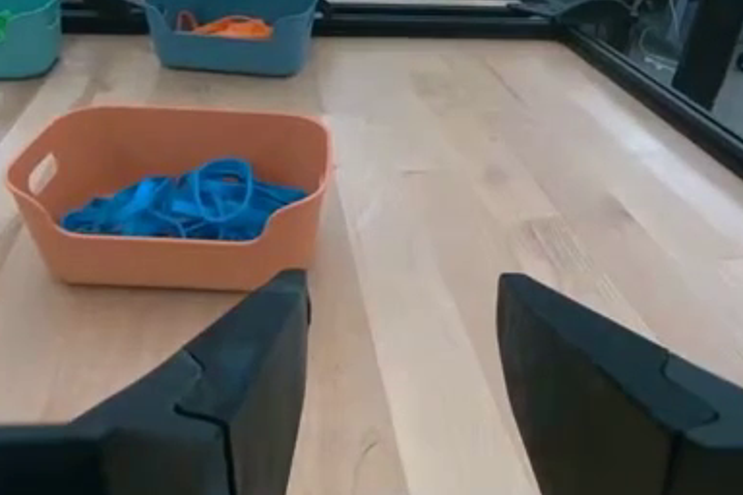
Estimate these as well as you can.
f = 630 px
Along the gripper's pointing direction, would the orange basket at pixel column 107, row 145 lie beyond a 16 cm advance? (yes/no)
yes
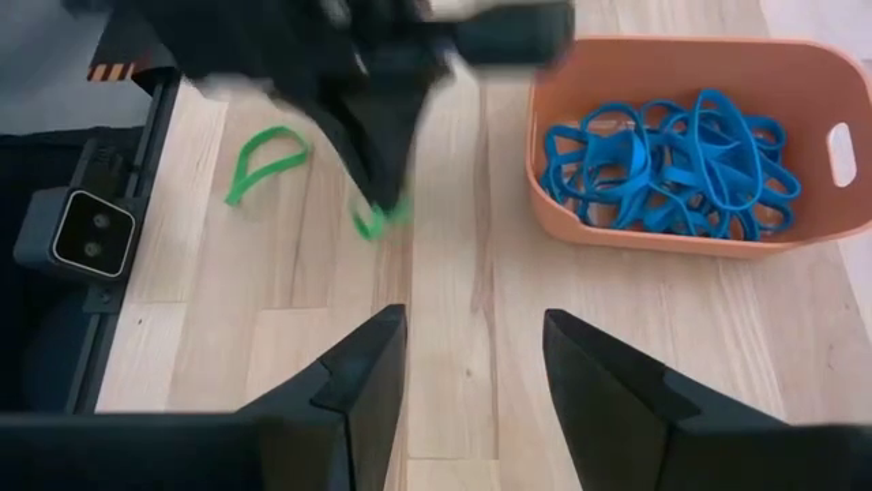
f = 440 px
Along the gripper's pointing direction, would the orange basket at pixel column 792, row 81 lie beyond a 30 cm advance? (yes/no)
no
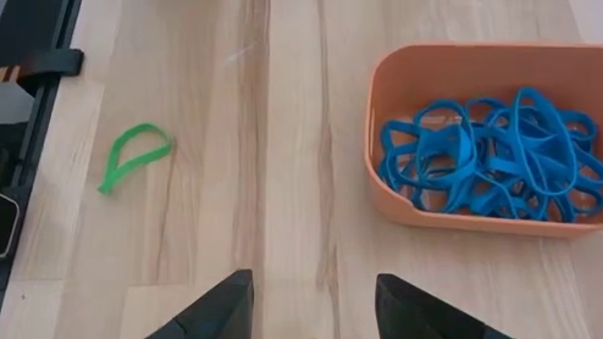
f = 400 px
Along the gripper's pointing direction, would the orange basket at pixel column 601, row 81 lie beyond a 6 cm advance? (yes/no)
yes
